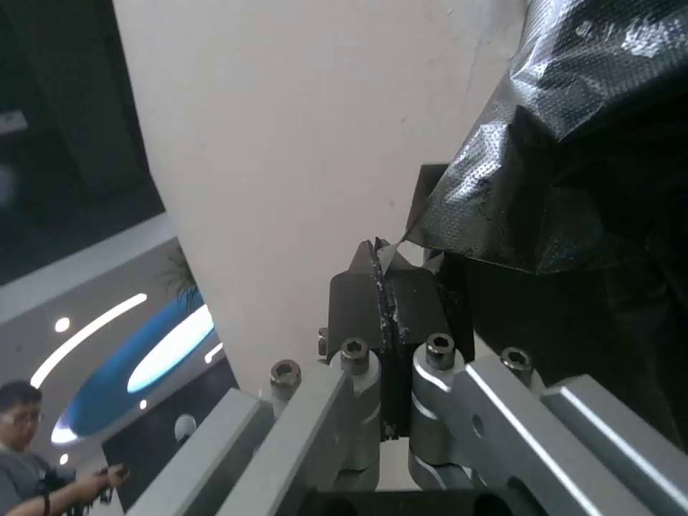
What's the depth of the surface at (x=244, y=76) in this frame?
24 inches.

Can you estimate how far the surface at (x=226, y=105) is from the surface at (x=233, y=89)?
3 inches.

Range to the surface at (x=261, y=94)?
23 inches.

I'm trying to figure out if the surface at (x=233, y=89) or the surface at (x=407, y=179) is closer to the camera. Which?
The surface at (x=407, y=179).

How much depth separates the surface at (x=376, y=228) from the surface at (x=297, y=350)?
15 inches.

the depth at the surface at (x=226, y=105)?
28 inches.

